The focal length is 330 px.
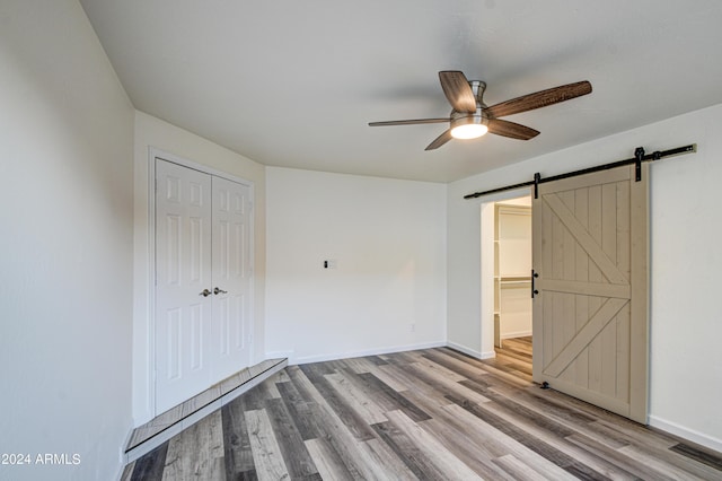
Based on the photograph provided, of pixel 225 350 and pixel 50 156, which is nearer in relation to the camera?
pixel 50 156

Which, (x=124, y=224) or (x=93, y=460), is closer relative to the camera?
(x=93, y=460)

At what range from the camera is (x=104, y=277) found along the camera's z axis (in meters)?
1.91

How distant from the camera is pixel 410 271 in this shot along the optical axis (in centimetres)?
496

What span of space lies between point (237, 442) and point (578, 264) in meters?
3.44

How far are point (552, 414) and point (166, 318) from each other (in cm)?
348

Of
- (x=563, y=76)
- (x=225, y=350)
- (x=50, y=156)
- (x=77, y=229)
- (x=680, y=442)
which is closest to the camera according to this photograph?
(x=50, y=156)

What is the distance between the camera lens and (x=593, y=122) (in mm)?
2713

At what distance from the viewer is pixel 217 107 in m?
2.51

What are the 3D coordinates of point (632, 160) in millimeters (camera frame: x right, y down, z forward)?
(2328, -682, 2852)

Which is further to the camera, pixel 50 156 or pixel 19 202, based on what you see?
pixel 50 156

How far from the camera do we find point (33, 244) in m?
1.15

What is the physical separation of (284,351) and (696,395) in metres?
3.93

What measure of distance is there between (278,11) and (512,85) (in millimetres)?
1458

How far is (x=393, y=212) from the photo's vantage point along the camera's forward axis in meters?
4.89

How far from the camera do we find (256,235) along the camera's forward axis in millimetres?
4027

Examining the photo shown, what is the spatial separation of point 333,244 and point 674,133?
11.6 feet

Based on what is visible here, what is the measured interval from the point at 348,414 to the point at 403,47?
286 centimetres

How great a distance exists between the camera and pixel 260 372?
12.3 feet

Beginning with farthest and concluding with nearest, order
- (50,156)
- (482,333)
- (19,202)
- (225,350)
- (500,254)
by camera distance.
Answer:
(500,254) → (482,333) → (225,350) → (50,156) → (19,202)

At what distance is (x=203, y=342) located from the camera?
3.24 meters

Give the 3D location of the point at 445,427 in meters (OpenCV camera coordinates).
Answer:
(0.70, 1.55, 2.76)

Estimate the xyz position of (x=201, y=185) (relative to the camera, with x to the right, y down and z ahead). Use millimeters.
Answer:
(-1548, -531, 3223)
